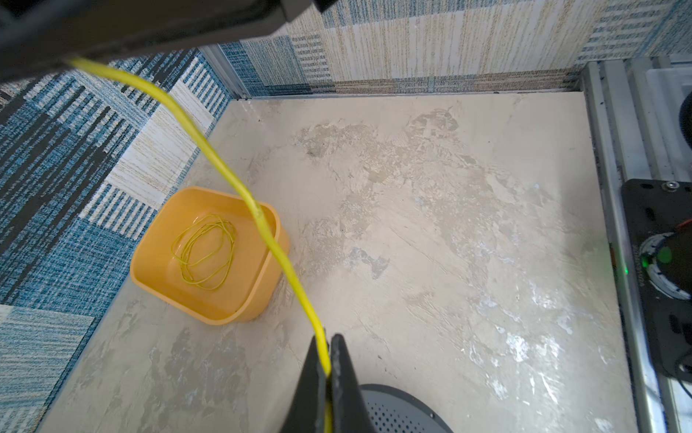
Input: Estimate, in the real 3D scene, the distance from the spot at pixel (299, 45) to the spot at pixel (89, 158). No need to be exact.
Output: 44 cm
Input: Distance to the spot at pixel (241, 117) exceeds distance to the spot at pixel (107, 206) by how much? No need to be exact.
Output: 14 cm
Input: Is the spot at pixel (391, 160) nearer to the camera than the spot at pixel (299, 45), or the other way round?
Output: the spot at pixel (391, 160)
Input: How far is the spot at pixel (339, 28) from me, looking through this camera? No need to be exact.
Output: 46 cm
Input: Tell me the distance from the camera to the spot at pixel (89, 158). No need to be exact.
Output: 40 cm
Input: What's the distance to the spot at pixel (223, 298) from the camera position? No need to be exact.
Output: 38 cm
